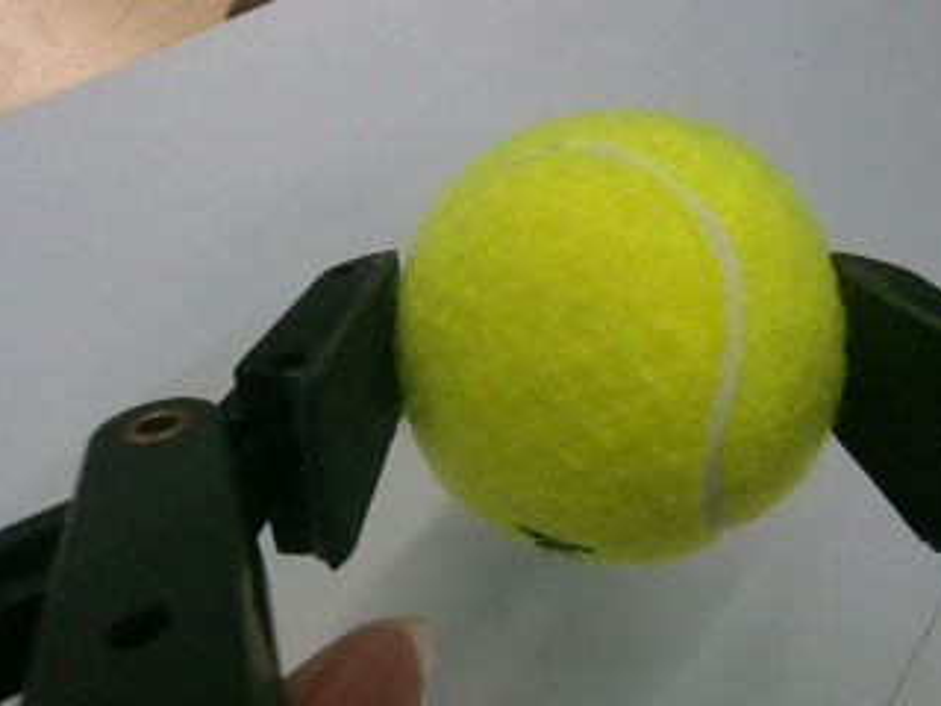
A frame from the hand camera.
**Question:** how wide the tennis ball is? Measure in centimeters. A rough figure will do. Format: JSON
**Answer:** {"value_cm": 7}

